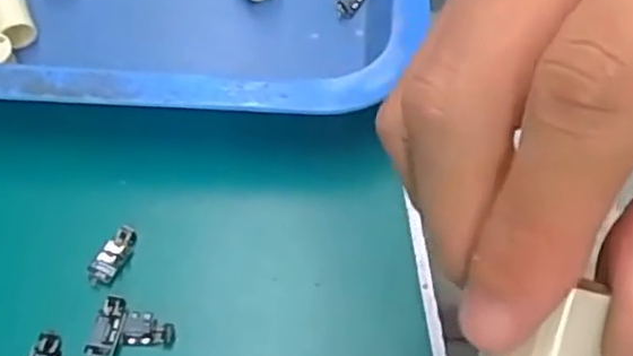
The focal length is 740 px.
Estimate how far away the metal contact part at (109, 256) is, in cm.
30.4
